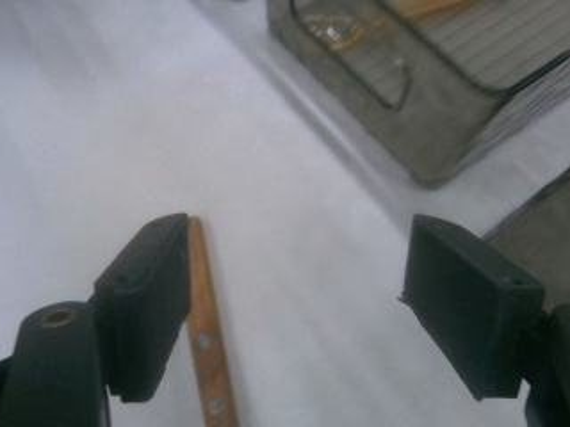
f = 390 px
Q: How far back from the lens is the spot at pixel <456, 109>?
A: 148 millimeters
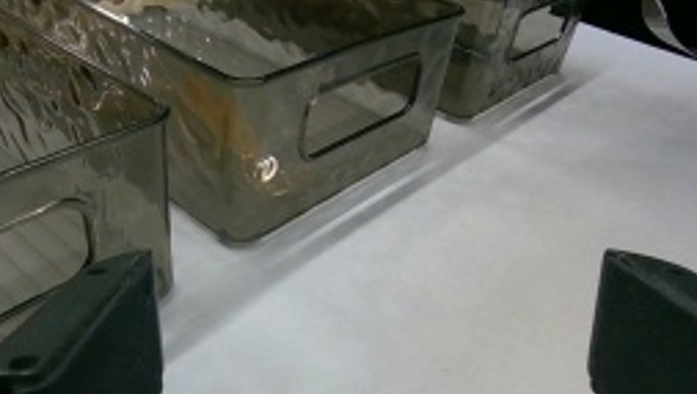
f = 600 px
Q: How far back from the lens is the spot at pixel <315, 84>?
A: 238 millimeters
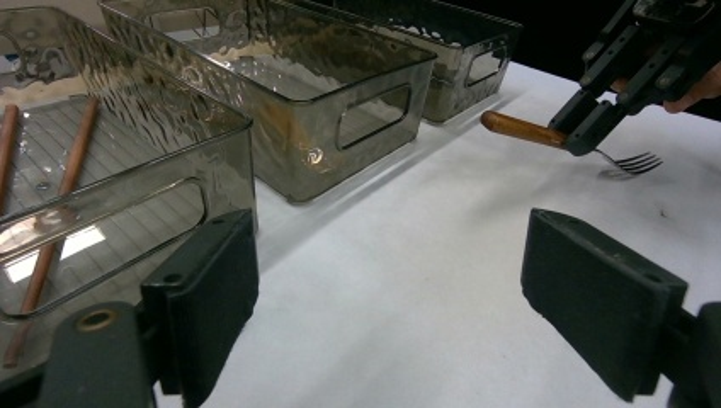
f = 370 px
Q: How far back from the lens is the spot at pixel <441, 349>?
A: 183 millimeters
